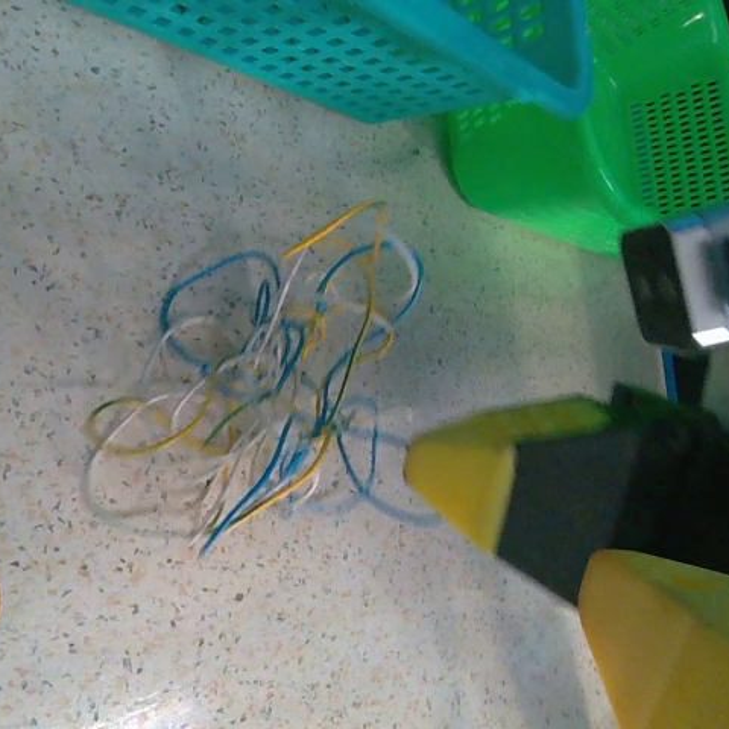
Lateral offset, tool tip to the teal basket @ [371, 59]?
Right by 3.3 centimeters.

How far in front of the tool tip does the teal basket @ [371, 59] sit along the gripper's axis, ignoring sideways offset?
~20.3 centimeters.

Do the fingers need to come up or go down in the wrist cam's view to aim at the teal basket @ [371, 59]?
Up.

